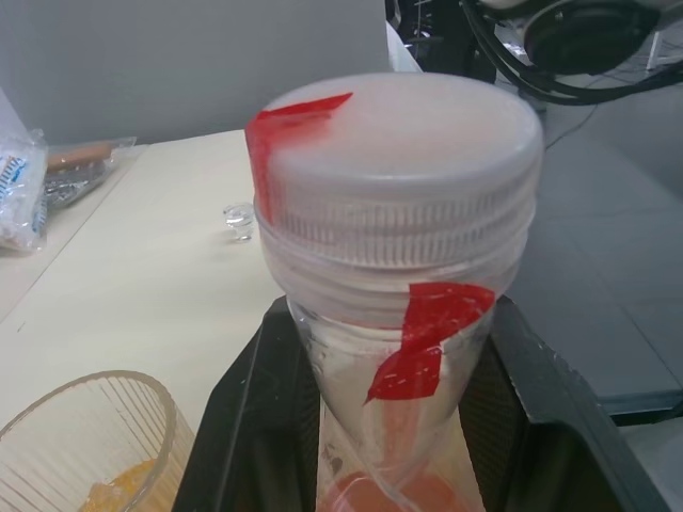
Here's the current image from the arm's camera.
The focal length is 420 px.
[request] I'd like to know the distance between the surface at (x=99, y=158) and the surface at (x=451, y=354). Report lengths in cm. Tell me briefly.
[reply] The real-world distance between the surface at (x=99, y=158) and the surface at (x=451, y=354) is approximately 61.6 centimetres.
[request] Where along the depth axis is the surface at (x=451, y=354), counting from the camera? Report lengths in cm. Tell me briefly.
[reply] From where the picture was taken, the surface at (x=451, y=354) is about 6.2 centimetres away.
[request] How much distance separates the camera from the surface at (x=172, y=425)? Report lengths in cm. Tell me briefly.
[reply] The range from the camera to the surface at (x=172, y=425) is 14.1 centimetres.
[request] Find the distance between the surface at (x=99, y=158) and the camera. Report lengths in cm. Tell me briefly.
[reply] The surface at (x=99, y=158) sits 55.5 centimetres from the camera.
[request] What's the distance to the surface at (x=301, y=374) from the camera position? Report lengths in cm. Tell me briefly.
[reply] Measured from the camera, the surface at (x=301, y=374) is 6.2 centimetres away.
